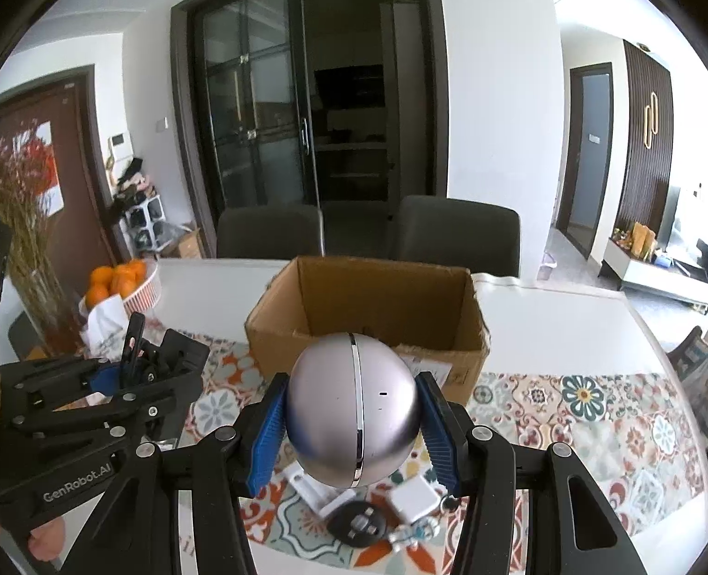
Need the closer of point (x=325, y=120) and the white bracket at (x=315, y=492) to the camera.
the white bracket at (x=315, y=492)
What is the depth value of the white adapter at (x=413, y=500) in m? Round it.
approx. 0.2 m
Between point (x=337, y=518) and point (x=521, y=412), how much farther out is the latter in m? Round it.
approx. 0.1 m
Point (x=207, y=128) — depth in m? Round it.
approx. 1.4 m
Of point (x=588, y=272) and point (x=210, y=95), which is a longer way from the camera?
point (x=588, y=272)
